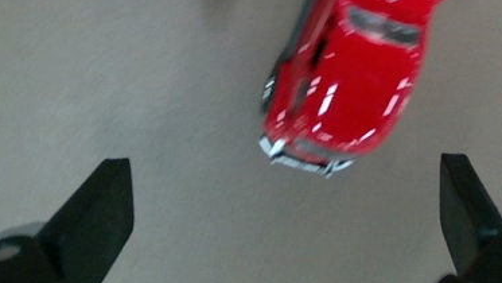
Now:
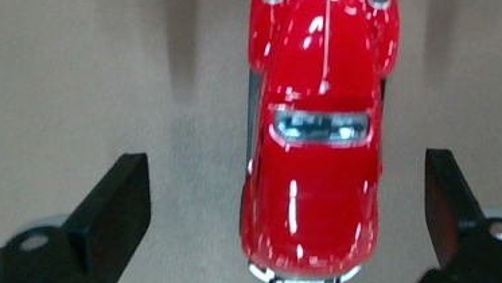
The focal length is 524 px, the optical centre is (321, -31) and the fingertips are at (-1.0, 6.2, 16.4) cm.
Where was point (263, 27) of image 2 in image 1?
out of view
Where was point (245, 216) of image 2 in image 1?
[279, 93]
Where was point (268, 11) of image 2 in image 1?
out of view
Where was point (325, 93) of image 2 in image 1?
[392, 2]
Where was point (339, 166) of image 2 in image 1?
[386, 64]
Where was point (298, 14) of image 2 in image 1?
out of view
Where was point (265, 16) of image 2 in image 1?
out of view
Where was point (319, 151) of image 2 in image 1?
[374, 47]
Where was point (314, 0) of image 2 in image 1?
out of view
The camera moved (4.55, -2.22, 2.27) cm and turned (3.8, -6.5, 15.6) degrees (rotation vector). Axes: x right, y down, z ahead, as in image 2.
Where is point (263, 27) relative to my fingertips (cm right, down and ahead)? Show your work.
Same point in image 1: out of view, so can't triangulate
Depth: about 15.5 cm
Right of the camera = (x - centre x) * depth / focal length = (263 - 321) * 15.5 / 524 = -1.7 cm
Down from the camera = (y - centre y) * depth / focal length = (27 - (-31)) * 15.5 / 524 = 1.7 cm
Offset = (right, down, depth) - fingertips = (-1.7, 1.7, 15.5) - (-1.0, 6.2, 16.4) = (-0.7, -4.5, -0.9) cm
Is that point where the fingertips would close? no
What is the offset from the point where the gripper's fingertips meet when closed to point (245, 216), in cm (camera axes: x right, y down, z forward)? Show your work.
Same point in image 1: (279, 93)
Lens distortion: small
Without the rotation = (279, 93) rotated by (-3.8, 6.5, -15.6) degrees = (378, 129)
Shift in x = 378 - 245 = 133 px
Pixels from centre = 378 - 321 = 57 px
Depth = (focal length * move right - pixels from centre * move ahead) / shift = (524 * 4.55 - 57 * 2.27) / 133 = (2384.2 - 129.39) / 133 = 2254.81 / 133 = 17.0 cm
Right of the camera = (x - centre x) * depth / focal length = (245 - 321) * 17.0 / 524 = -2.5 cm
Down from the camera = (y - centre y) * depth / focal length = (216 - (-31)) * 17.0 / 524 = 8.0 cm
Offset = (right, down, depth) - fingertips = (-2.5, 8.0, 17.0) - (-1.0, 6.2, 16.4) = (-1.5, 1.8, 0.6) cm
Is that point where the fingertips would close? no
